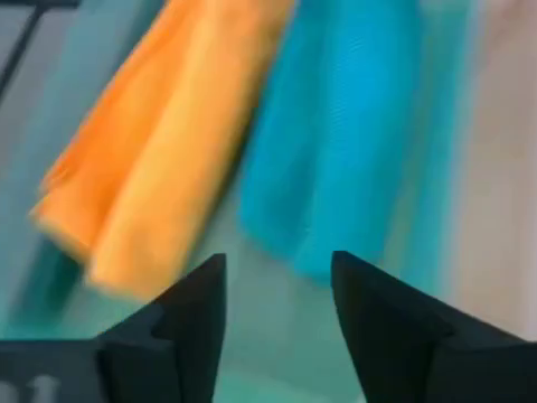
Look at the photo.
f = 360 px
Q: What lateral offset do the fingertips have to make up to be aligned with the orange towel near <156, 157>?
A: For the orange towel near <156, 157>: 5.2cm to the left.
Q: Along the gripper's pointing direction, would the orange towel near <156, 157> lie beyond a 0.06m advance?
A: Yep
